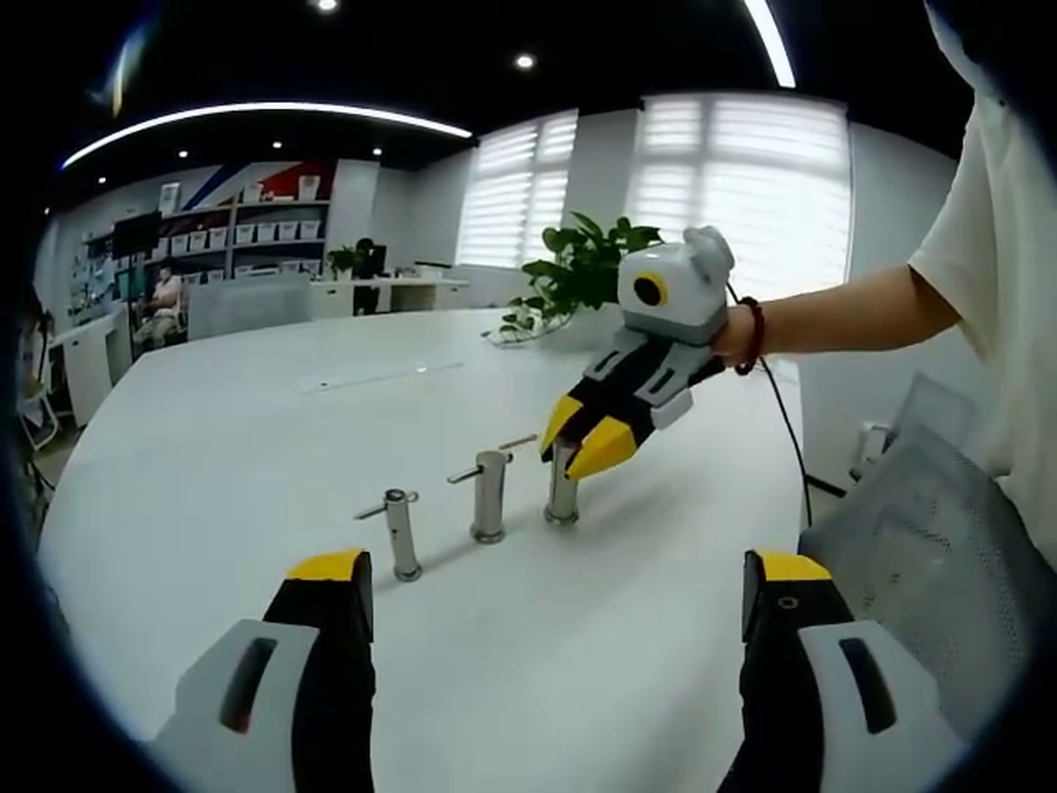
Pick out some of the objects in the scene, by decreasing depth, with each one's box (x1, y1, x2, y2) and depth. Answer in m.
1. white storage box: [299, 175, 320, 202]; 3.255 m
2. green potted plant: [499, 211, 662, 340]; 0.813 m

